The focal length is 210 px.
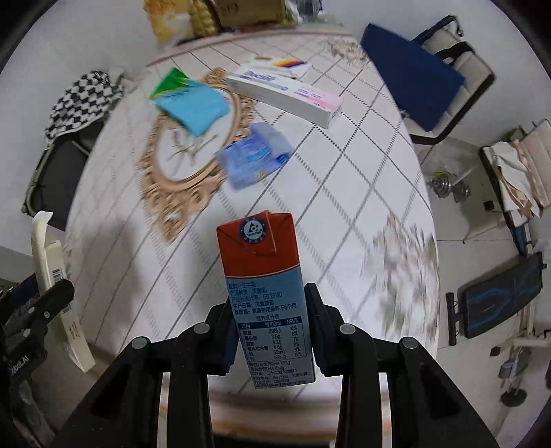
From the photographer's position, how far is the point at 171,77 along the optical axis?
12.45 inches

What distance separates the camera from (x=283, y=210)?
10.39 inches

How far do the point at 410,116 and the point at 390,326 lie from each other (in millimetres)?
850

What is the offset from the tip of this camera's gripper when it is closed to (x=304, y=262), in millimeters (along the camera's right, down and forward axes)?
(34, -4, 114)

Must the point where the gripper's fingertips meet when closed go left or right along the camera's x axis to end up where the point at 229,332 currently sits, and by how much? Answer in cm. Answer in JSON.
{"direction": "left", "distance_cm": 1.9}

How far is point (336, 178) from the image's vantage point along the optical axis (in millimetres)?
268

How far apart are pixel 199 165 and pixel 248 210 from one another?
0.114 m

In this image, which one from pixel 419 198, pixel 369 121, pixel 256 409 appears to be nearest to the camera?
pixel 256 409

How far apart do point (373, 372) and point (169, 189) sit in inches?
12.99

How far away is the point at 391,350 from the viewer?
0.209 feet

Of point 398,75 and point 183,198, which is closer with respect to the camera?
point 183,198

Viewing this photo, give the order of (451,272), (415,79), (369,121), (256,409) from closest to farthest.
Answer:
(256,409) < (369,121) < (415,79) < (451,272)

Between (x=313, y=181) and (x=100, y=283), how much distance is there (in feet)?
1.252

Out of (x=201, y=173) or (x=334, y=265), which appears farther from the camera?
(x=201, y=173)

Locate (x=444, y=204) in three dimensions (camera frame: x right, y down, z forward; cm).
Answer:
(104.9, -18.6, 98.6)

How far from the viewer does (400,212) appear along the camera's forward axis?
246mm

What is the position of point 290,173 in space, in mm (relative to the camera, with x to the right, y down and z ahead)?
(22, -83, 278)

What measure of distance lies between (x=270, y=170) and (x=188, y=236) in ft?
0.459

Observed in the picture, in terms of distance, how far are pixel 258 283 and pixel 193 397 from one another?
0.170 feet

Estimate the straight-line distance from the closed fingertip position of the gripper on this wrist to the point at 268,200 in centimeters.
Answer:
16.3

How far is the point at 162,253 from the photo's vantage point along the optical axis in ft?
0.878

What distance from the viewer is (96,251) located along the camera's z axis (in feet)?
0.936

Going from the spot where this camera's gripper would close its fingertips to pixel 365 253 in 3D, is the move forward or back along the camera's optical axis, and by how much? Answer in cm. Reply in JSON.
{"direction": "forward", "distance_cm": 10.9}

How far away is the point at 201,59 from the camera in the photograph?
1.359 ft

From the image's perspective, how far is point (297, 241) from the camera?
0.251 m

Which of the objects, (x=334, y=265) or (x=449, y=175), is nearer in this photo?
(x=334, y=265)

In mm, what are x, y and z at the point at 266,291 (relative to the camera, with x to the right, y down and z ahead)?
(-3, 23, 85)
